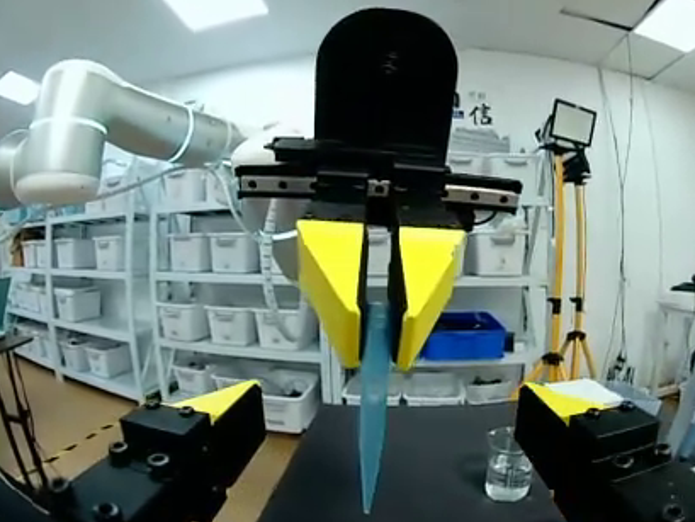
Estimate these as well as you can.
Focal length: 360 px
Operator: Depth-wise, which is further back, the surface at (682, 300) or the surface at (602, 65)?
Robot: surface at (602, 65)
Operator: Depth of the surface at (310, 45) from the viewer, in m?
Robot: 2.33
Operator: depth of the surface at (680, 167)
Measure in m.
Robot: 1.91
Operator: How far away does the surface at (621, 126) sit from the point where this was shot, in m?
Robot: 2.02
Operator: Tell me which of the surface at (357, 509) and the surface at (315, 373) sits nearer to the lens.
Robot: surface at (357, 509)
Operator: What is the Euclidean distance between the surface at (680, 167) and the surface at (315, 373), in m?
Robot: 3.27
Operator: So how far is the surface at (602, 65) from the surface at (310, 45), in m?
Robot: 2.32
